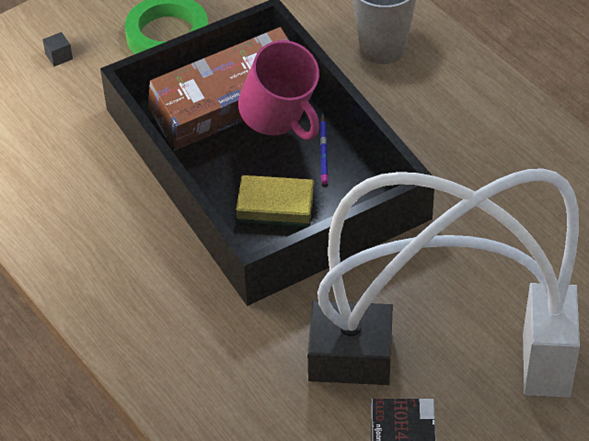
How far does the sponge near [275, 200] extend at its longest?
The longest measurement of the sponge near [275, 200] is around 0.09 metres.
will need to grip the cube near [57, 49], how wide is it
For the cube near [57, 49], the width is 0.04 metres.
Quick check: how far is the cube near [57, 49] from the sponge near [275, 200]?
The distance separating the cube near [57, 49] and the sponge near [275, 200] is roughly 0.40 metres.
